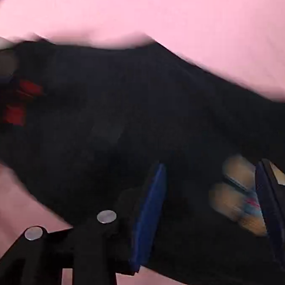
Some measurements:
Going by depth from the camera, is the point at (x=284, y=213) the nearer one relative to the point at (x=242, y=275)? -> yes
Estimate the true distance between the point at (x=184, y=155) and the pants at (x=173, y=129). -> 0.021 m
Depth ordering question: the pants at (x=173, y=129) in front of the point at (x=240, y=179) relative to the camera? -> no
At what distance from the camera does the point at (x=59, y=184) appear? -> 0.193 m
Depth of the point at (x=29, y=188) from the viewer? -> 0.202 m
